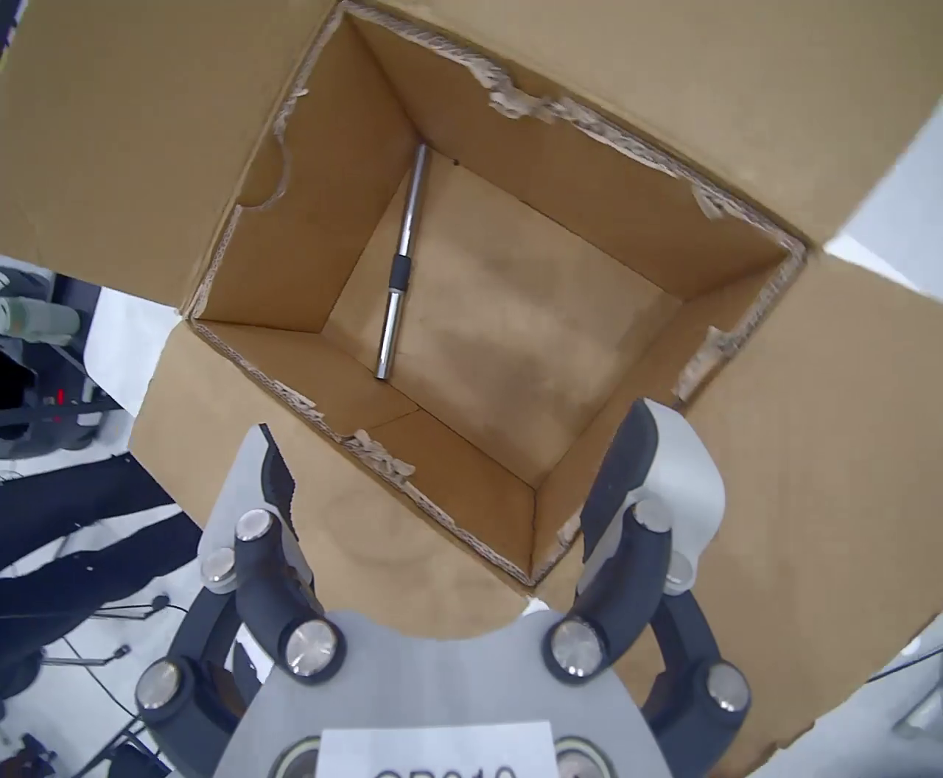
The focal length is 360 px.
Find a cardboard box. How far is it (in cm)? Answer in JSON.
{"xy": [643, 177], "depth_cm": 18.6}
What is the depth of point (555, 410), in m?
0.347
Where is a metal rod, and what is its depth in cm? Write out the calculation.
Position in the image: (401, 268)
Edge pixels: (384, 379), (420, 144)
Span in the image = √((420 − 384)² + (379 − 144)²) = 238 px
True span ≈ 23.7 cm
Distance from the camera = focal length × true span / span in the image = 360 × 23.7 / 238 = 35.8 cm
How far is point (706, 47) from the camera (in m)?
0.144
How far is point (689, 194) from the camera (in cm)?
17.5
